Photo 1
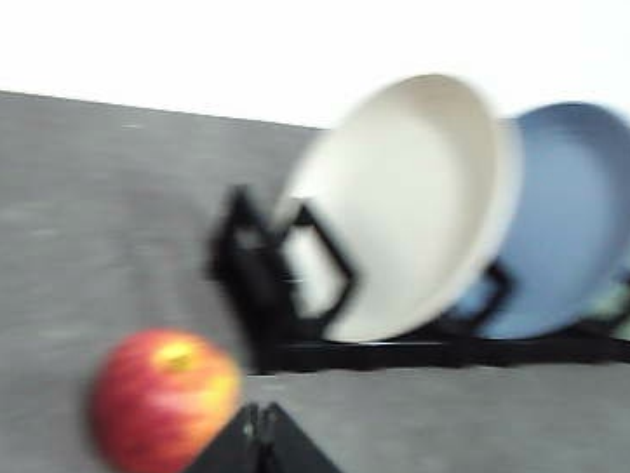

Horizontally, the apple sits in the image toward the left.
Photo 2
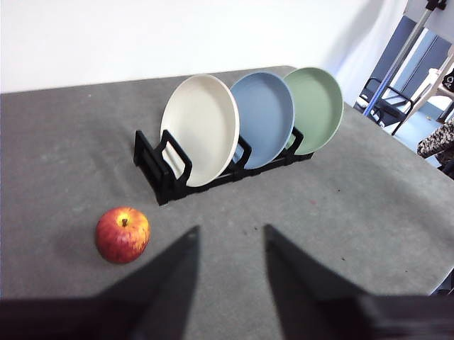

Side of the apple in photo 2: left.
